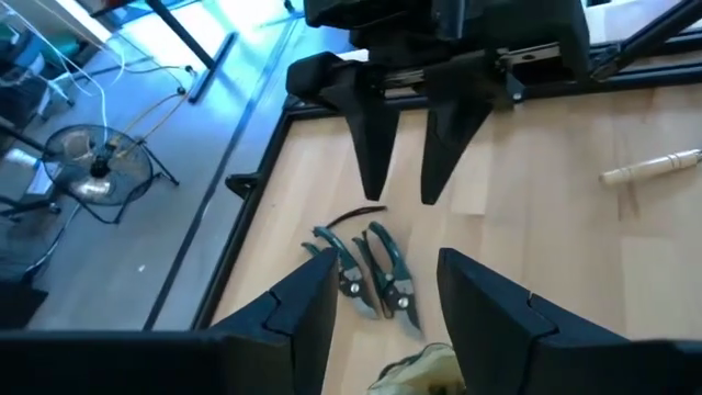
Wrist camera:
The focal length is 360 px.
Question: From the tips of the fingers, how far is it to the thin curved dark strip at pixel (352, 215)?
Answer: Approx. 0.427 m

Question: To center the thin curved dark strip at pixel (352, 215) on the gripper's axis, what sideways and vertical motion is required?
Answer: 0.014 m to the left / 0.148 m down

